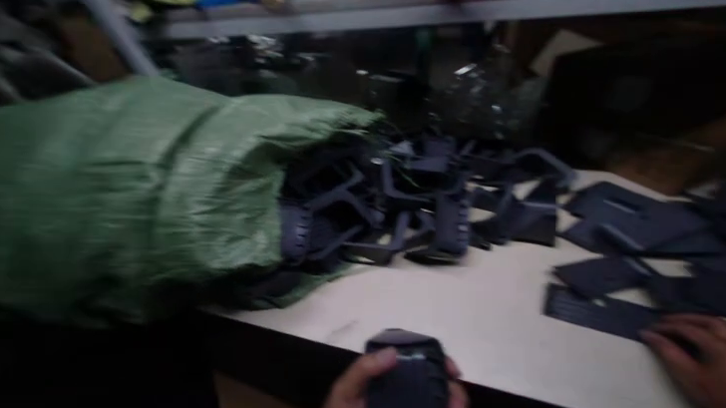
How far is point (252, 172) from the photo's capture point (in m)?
0.442

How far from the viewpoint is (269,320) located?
47.8cm

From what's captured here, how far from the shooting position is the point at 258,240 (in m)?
0.421

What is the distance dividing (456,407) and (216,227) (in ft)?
1.135

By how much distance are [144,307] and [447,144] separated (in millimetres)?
627

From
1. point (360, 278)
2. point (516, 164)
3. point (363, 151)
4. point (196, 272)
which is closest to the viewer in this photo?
point (196, 272)

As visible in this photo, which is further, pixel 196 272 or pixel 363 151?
pixel 363 151

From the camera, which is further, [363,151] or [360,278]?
[363,151]

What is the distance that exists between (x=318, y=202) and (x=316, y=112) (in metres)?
0.177

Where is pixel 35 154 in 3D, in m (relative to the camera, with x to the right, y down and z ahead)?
(-0.511, -0.101, 0.487)

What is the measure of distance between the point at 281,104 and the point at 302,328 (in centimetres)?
46.4

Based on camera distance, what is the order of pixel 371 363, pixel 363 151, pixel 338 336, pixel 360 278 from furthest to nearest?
1. pixel 363 151
2. pixel 360 278
3. pixel 338 336
4. pixel 371 363

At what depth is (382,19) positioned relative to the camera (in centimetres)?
46.1

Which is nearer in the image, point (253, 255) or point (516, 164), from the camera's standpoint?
point (253, 255)

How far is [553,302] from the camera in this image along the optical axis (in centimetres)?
46.2

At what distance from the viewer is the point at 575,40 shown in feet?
4.195

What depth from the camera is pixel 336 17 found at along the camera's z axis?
488 mm

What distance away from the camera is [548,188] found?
0.617 meters

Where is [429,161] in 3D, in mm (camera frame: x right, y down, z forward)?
(123, -105, 599)

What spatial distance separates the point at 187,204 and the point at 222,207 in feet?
0.132

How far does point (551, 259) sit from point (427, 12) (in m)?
0.518

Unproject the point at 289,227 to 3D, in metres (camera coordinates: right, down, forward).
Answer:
(-0.111, 0.048, 0.470)

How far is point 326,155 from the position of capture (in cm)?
56.6
